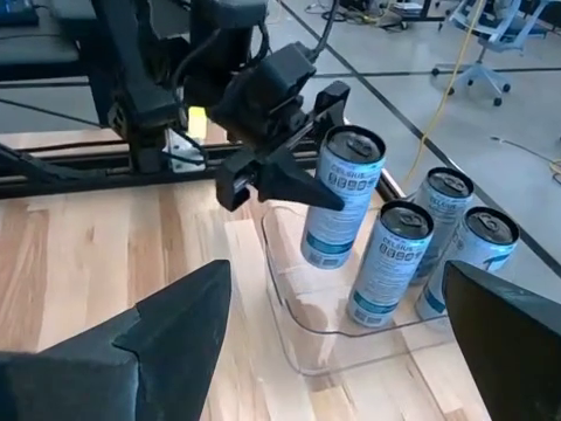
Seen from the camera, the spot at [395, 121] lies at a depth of 268.3 centimeters.
